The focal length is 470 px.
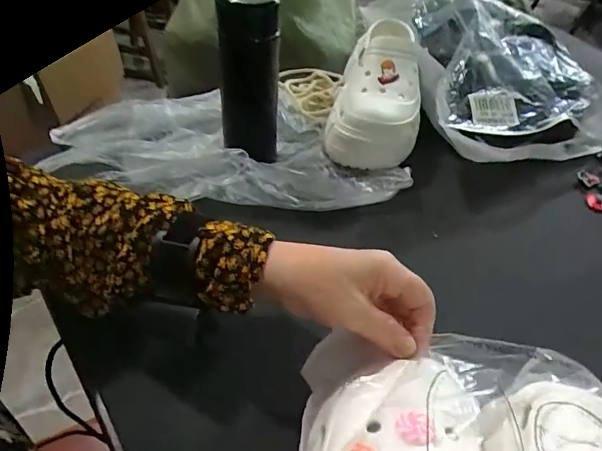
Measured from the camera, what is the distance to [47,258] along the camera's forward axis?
1.142 ft

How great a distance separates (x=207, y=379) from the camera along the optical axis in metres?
0.37

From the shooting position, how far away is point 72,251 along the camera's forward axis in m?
0.35

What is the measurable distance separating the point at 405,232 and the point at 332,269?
0.23m

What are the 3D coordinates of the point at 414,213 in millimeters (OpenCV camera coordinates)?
(127, -14, 529)

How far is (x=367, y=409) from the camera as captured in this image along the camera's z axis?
298 millimetres

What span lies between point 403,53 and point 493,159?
17.3 centimetres

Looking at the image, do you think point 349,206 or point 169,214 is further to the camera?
point 349,206

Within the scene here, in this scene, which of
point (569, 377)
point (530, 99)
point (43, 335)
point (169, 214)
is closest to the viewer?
point (569, 377)

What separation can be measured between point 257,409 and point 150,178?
0.916 ft

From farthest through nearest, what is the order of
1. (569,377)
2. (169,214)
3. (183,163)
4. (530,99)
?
(530,99) → (183,163) → (169,214) → (569,377)

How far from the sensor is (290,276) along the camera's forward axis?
0.32 meters

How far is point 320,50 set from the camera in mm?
1419

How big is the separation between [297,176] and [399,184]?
11.5cm

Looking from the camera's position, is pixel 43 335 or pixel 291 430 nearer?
pixel 291 430

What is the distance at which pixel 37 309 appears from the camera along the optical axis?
1225mm

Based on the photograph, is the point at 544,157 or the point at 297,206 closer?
the point at 297,206

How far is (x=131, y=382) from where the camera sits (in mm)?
371

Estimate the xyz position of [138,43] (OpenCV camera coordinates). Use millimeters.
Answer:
(-862, -970, 2512)

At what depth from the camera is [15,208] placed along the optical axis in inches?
13.33

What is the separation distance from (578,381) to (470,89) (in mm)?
356

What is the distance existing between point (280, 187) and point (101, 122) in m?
0.26

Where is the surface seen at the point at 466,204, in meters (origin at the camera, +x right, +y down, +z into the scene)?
(0.192, -0.025, 0.548)
